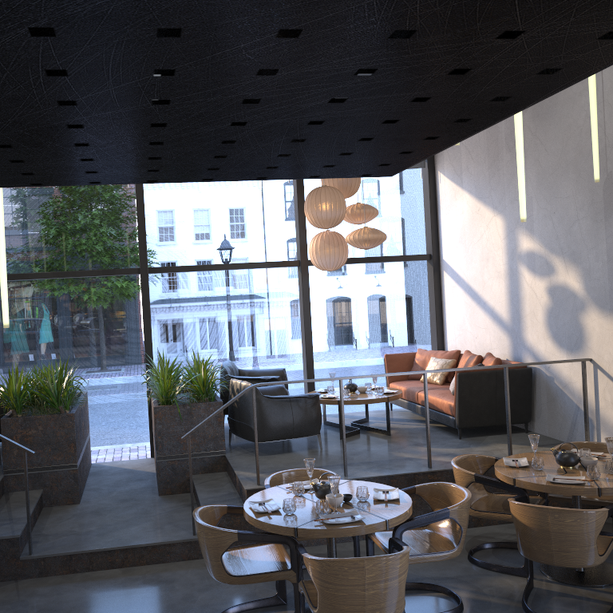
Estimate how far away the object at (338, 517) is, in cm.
423.1
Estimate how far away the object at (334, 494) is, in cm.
437.9
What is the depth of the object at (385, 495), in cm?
465.2
